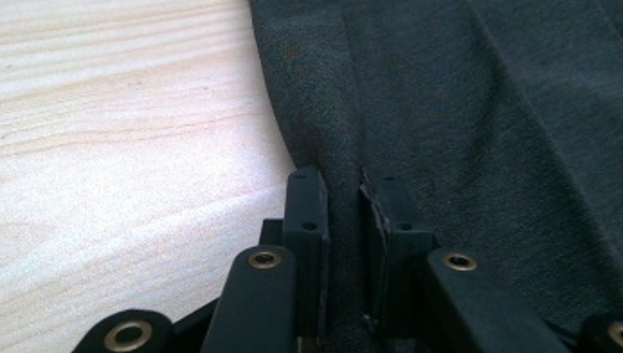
Judging from the image, how far is the spot at (242, 307) from the spot at (537, 13)? Give it in metres. Answer: 0.181
Give me the range from the camera to the spot at (213, 27). Give it in metres. Answer: 0.155
Give me the range from the camera to the spot at (285, 33). Give it in metres. Answer: 0.139
